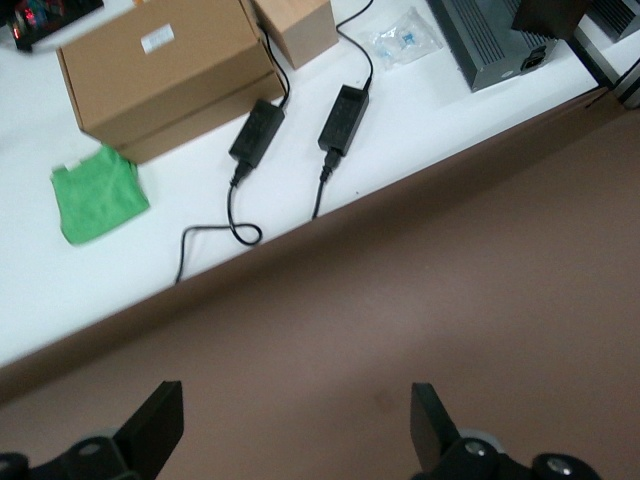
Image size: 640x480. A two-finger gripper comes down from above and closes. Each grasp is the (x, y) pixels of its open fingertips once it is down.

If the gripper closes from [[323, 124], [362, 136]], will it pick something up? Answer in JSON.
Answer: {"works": true}

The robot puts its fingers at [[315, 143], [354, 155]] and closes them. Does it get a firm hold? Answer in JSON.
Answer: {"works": true}

